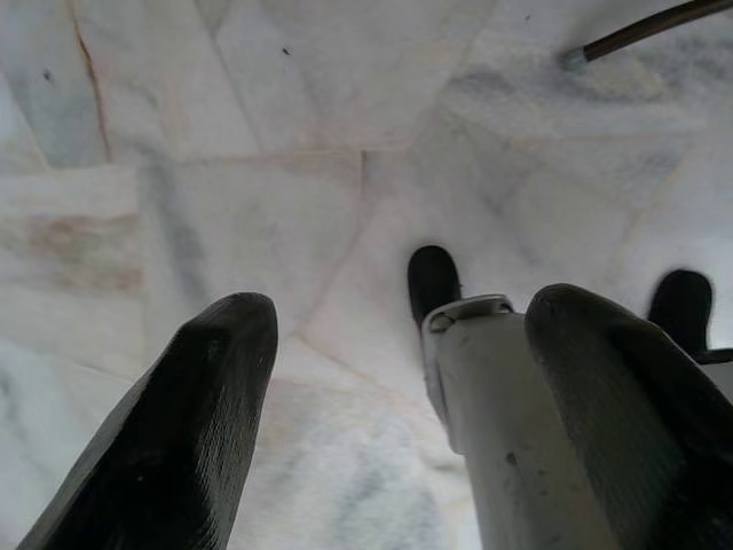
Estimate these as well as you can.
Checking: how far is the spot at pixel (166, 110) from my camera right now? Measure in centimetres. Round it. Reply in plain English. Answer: From where the picture was taken, the spot at pixel (166, 110) is about 67 centimetres away.
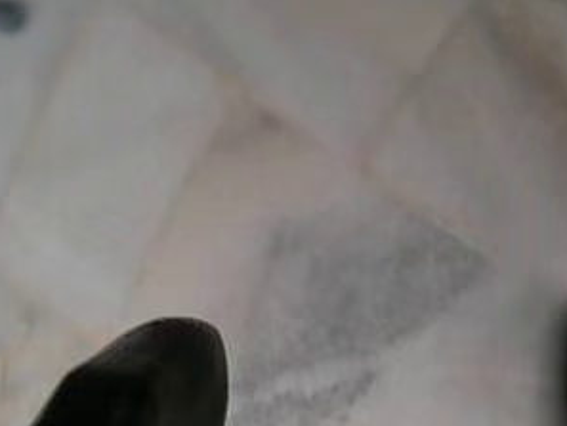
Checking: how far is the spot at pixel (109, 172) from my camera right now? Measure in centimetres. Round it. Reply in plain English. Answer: From where the picture was taken, the spot at pixel (109, 172) is about 71 centimetres away.
